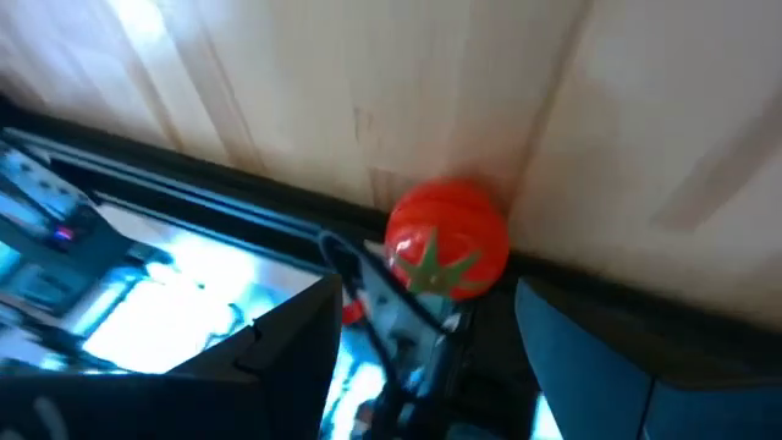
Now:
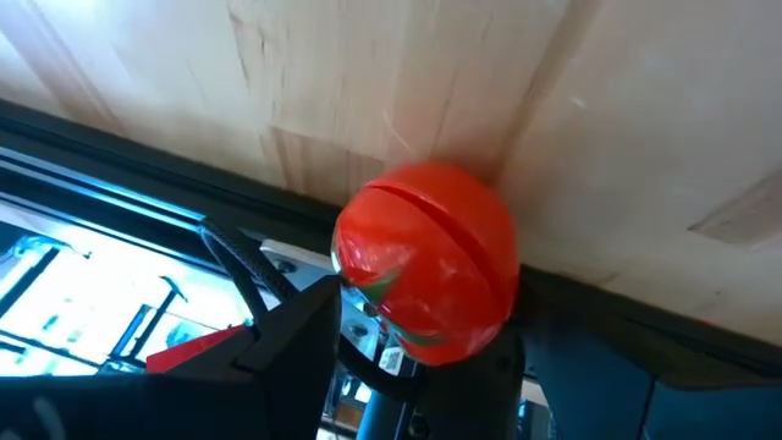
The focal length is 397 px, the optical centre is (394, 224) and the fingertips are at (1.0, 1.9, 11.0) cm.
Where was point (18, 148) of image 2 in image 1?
[204, 186]
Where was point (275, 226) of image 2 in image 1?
[365, 232]
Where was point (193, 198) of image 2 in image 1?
[313, 216]
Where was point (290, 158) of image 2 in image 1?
[378, 186]
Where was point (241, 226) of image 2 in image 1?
[345, 233]
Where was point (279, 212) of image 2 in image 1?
[368, 222]
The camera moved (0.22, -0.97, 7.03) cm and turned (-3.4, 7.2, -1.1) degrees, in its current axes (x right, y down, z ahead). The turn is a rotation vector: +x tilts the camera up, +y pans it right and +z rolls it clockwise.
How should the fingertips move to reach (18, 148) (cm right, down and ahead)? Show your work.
Match in image 1: (204, 186)
Lens distortion: small
Corrected for the turn = (204, 186) rotated by (3.4, -7.2, 1.1) degrees = (138, 154)
Shift in x = 138 - 18 = 120 px
Pixels from centre = 138 - 394 = -256 px
Depth = (focal length * move right - pixels from centre * move ahead) / shift = (397 * 0.22 - (-256) * 7.03) / 120 = (87.34 - (-1799.68)) / 120 = 1887.02 / 120 = 15.7 cm
Right of the camera ≈ -15.0 cm
Down from the camera ≈ -3.1 cm
From the fingertips = (right, down, depth) - fingertips = (-15.0, -3.1, 15.7) - (1.0, 1.9, 11.0) = (-16.0, -5.0, 4.7) cm
Between the fingers? no
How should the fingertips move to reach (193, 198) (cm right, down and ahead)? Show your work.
Match in image 1: (313, 216)
Lens distortion: small
Corrected for the turn = (313, 216) rotated by (3.4, -7.2, 1.1) degrees = (259, 190)
Shift in x = 259 - 193 = 66 px
Pixels from centre = 259 - 394 = -135 px
Depth = (focal length * move right - pixels from centre * move ahead) / shift = (397 * 0.22 - (-135) * 7.03) / 66 = (87.34 - (-949.05)) / 66 = 1036.39 / 66 = 15.7 cm
Right of the camera = (x - centre x) * depth / focal length = (193 - 394) * 15.7 / 397 = -7.9 cm
Down from the camera = (y - centre y) * depth / focal length = (198 - 224) * 15.7 / 397 = -1.0 cm
From the fingertips = (right, down, depth) - fingertips = (-7.9, -1.0, 15.7) - (1.0, 1.9, 11.0) = (-8.9, -2.9, 4.7) cm
Between the fingers? no
